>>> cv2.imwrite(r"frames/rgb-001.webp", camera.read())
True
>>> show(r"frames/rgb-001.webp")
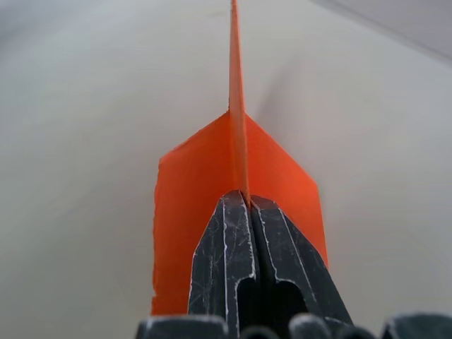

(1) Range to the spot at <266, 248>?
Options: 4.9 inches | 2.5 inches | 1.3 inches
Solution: 2.5 inches
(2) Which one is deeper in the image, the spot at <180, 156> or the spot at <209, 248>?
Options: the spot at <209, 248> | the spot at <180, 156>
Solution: the spot at <180, 156>
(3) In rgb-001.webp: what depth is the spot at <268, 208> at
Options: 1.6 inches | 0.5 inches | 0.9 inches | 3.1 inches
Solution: 3.1 inches
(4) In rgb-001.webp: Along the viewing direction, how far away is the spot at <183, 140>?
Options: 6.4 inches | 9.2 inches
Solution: 6.4 inches
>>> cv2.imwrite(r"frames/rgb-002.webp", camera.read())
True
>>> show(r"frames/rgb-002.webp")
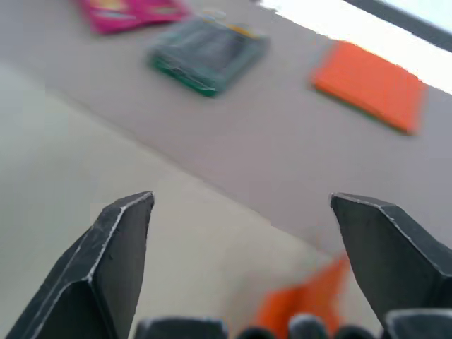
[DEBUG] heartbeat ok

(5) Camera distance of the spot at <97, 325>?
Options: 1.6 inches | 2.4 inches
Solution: 2.4 inches
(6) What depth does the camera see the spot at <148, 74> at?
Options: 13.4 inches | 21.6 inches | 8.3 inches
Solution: 13.4 inches
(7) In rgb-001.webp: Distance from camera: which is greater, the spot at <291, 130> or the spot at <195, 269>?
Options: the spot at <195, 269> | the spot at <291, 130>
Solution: the spot at <291, 130>
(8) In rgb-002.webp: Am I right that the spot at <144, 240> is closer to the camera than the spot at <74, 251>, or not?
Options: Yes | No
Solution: No
